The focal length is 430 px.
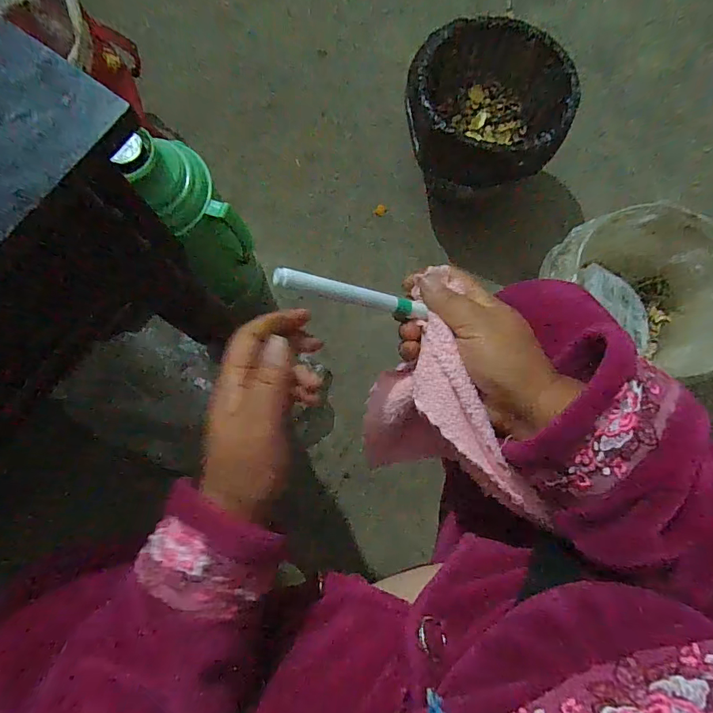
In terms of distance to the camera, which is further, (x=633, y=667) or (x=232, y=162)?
(x=232, y=162)

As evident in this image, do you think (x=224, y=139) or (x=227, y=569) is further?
(x=224, y=139)

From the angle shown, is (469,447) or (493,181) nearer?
(469,447)

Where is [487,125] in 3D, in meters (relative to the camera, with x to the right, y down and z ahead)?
(0.246, -0.434, 0.816)

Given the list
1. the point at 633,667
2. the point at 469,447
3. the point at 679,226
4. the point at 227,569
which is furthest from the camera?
the point at 679,226

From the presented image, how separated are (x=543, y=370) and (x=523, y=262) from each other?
677 mm

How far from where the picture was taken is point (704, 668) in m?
0.165

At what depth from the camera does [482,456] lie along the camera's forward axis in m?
0.294

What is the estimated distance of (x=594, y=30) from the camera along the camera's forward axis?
0.994 metres

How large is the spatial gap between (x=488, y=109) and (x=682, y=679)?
876mm

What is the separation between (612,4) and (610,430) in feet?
3.958

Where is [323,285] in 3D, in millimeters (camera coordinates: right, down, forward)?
(-21, -45, 276)

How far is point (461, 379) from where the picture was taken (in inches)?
11.44

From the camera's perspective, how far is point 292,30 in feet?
2.967

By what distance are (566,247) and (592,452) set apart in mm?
465

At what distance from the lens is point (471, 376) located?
29.0cm

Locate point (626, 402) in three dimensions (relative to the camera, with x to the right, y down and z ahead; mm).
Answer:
(156, 27, 251)

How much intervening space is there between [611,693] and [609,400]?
13.7 centimetres

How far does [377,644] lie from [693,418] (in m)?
0.237

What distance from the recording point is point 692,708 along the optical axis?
157 millimetres

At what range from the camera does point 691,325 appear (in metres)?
0.688

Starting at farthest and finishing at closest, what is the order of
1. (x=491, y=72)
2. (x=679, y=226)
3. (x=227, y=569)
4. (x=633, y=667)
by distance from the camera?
1. (x=491, y=72)
2. (x=679, y=226)
3. (x=227, y=569)
4. (x=633, y=667)

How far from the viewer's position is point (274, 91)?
3.051 feet
